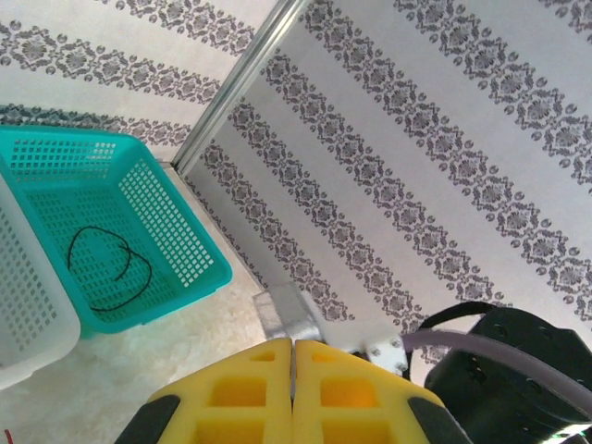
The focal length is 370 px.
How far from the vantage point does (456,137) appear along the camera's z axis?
63.6 centimetres

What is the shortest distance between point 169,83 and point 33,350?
53.1 cm

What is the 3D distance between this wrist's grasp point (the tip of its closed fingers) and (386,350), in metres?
0.07

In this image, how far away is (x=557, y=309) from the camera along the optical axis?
0.60 metres

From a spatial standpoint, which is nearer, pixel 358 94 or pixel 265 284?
pixel 358 94

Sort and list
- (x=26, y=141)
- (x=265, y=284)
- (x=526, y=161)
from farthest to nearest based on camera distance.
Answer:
(x=265, y=284) > (x=526, y=161) > (x=26, y=141)

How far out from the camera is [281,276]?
2.843 ft

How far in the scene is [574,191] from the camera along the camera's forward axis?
1.851ft

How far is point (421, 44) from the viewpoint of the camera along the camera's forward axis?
25.15 inches

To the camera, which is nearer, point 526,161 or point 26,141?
point 26,141

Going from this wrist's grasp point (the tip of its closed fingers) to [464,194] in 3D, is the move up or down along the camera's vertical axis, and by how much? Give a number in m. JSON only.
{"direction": "up", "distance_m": 0.088}

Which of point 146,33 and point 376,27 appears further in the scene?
point 376,27

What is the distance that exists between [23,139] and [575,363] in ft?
2.22

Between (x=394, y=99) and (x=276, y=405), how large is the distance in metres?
0.70

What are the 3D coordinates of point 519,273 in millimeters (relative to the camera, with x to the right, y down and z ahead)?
(395, 83, 621)

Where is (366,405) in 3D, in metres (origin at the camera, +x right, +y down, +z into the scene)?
(0.015, 0.036, 0.072)

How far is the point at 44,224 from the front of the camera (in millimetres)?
569

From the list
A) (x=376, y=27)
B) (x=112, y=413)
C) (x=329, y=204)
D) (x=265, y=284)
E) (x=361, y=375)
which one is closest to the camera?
(x=361, y=375)

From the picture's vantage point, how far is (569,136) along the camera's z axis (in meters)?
0.56

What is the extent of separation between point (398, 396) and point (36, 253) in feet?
1.59

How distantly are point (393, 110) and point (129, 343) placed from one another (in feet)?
1.97

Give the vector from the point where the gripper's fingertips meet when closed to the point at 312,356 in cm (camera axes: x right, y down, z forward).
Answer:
(0.4, -0.5, -1.2)

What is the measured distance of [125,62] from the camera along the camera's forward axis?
2.040 feet

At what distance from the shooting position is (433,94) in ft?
2.11

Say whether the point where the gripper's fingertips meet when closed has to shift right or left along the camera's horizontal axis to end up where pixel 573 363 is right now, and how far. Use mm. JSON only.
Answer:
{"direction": "right", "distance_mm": 132}

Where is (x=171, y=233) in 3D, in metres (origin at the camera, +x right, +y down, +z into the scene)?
(-0.217, 0.016, 0.669)

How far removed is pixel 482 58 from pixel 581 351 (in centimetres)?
56.7
